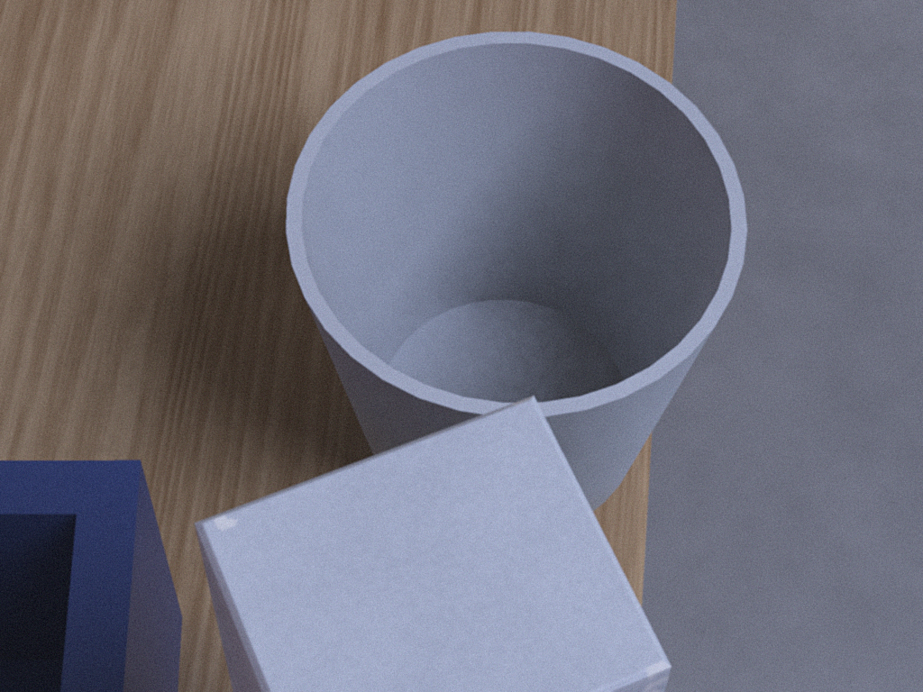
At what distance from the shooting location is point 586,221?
1.512 feet

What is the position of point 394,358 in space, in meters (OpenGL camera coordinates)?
(-0.015, -0.003, -0.480)

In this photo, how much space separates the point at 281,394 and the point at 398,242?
4.8cm

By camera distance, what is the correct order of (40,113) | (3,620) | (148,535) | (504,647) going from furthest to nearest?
(40,113) → (3,620) → (148,535) → (504,647)

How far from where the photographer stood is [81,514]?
382 millimetres

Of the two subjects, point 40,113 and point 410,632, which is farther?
point 40,113

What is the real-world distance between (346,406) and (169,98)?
0.321 feet

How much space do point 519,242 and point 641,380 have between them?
3.63 inches

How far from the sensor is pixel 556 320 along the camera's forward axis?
0.486 m

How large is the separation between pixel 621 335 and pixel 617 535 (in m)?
0.045

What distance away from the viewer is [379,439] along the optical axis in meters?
0.434

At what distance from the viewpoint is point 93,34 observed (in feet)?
1.741

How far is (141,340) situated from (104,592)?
121mm

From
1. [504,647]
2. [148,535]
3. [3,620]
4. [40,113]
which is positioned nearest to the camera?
[504,647]

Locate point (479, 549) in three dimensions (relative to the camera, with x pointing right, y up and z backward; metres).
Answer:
(0.002, -0.024, -0.246)

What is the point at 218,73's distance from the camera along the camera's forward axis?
525 mm

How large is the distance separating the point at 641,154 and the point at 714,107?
106.8cm

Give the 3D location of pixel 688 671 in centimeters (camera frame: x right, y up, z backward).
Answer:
(13.8, -19.8, -127.6)

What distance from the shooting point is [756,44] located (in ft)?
4.971

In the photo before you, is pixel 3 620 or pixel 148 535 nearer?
pixel 148 535

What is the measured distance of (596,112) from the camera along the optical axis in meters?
0.436

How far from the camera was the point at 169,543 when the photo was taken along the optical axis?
0.461 m
